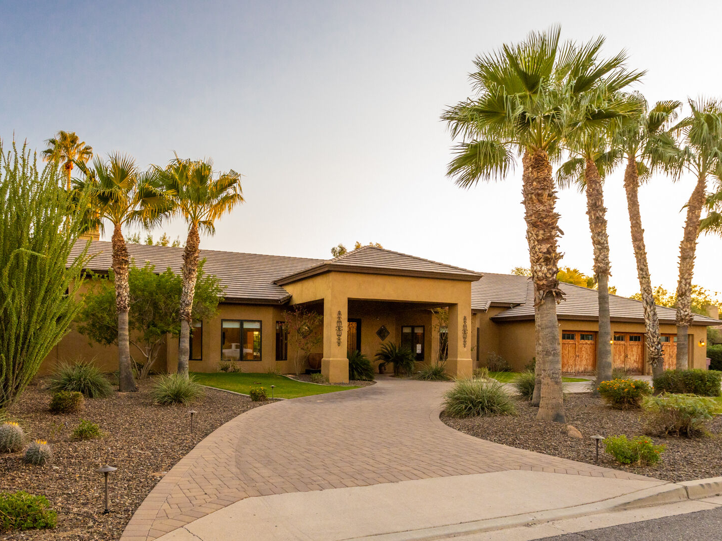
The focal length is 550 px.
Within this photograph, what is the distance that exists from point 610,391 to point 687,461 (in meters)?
5.01

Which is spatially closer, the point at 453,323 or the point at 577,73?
the point at 577,73

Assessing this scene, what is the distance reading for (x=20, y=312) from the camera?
9.48m

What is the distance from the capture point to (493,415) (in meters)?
11.8

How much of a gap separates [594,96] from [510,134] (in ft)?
5.57

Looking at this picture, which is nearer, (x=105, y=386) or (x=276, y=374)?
(x=105, y=386)

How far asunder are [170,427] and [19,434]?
304cm

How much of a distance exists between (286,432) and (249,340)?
13442 millimetres

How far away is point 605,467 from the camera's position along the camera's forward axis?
7582mm

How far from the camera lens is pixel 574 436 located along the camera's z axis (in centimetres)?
962

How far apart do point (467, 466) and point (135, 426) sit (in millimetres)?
6282

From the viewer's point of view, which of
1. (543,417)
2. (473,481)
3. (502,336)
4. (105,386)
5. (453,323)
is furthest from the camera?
(502,336)

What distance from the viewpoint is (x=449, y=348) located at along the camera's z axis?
71.6 feet

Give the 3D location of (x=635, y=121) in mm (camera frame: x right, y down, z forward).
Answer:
(7563, -4103, 15319)

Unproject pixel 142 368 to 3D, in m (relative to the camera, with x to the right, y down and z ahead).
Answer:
(-8.33, 3.73, 20.99)

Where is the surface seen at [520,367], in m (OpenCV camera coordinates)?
(7.64, 4.67, 26.52)

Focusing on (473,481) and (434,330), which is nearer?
(473,481)

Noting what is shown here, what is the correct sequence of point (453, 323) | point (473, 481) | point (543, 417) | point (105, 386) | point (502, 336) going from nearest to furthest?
point (473, 481) < point (543, 417) < point (105, 386) < point (453, 323) < point (502, 336)

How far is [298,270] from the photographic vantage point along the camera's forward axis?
89.4 feet

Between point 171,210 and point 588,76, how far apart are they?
1176 cm

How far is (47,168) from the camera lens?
32.8 feet

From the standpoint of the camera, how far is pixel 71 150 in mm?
33972

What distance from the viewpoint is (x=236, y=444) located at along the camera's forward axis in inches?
351
